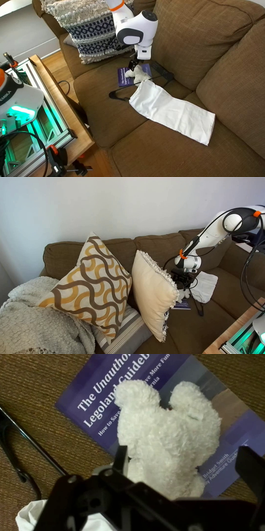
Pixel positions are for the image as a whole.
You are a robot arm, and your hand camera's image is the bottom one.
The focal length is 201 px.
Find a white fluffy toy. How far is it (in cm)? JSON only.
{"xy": [166, 437], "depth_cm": 18.3}
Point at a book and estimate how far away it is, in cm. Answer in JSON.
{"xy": [177, 371], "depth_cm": 23.5}
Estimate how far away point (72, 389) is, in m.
0.250
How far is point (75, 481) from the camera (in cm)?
10.5
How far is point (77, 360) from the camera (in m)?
0.248
